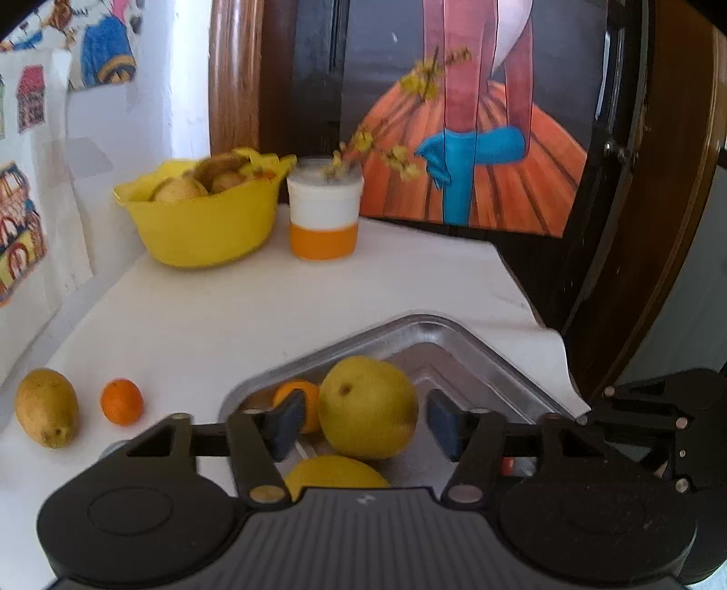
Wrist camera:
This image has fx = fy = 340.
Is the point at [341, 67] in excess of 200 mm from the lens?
yes

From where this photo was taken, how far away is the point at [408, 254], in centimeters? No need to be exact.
Approximately 41 cm.

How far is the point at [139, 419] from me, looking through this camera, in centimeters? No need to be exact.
19 cm, roughly.

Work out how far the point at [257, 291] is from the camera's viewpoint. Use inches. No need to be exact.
I'd say 13 in.

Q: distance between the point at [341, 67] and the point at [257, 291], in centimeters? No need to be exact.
Around 50 cm.

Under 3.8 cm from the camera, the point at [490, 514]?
no

